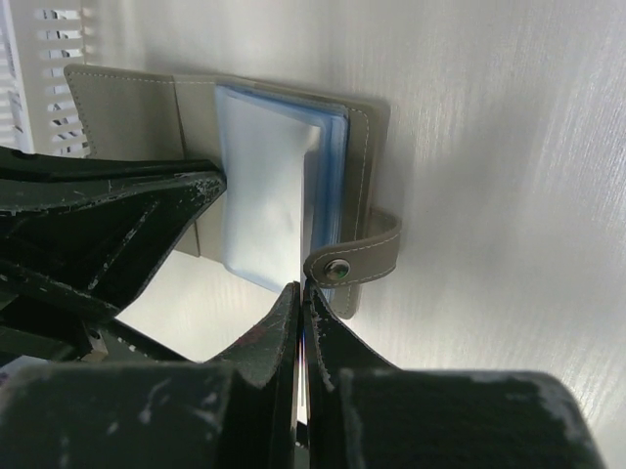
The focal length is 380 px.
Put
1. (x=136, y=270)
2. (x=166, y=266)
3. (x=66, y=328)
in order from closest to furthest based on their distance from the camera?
(x=66, y=328), (x=136, y=270), (x=166, y=266)

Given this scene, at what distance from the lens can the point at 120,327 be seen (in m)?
0.36

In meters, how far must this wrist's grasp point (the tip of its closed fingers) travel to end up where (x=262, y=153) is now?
0.06

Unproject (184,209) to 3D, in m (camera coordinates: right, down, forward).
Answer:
(-0.062, -0.014, 0.183)

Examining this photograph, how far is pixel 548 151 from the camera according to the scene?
0.12 meters

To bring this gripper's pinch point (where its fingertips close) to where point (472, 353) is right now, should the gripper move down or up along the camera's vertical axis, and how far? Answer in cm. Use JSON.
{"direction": "down", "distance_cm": 2.8}

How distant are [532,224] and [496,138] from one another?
1.24 inches

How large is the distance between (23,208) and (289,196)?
0.318 ft

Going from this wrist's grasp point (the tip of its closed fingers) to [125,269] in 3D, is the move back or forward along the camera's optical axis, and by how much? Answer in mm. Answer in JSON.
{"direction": "forward", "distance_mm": 26}

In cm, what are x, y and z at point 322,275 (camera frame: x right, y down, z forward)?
(0.3, 1.4, 14.0)

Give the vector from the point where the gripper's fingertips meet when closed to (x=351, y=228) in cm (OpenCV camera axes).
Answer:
(2.0, -2.4, 1.5)

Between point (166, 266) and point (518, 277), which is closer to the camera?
point (518, 277)

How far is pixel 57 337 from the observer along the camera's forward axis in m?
0.15

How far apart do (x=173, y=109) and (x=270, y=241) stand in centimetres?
7.8

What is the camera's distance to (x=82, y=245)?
6.29 inches

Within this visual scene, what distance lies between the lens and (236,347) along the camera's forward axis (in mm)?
84

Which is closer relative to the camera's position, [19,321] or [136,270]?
[19,321]

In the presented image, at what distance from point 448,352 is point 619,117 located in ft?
0.35

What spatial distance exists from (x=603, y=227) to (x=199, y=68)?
175 mm

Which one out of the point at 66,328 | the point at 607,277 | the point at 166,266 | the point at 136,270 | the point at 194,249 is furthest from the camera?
the point at 166,266

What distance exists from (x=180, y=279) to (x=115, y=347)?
17.1 centimetres

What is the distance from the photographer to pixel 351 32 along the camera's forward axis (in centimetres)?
13.5

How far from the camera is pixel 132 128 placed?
194mm

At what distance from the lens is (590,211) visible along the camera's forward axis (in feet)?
0.38

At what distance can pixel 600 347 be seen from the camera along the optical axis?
131 millimetres

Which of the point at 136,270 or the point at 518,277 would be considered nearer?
the point at 518,277

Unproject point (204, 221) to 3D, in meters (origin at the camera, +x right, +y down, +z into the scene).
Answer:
(-0.059, -0.009, 0.209)
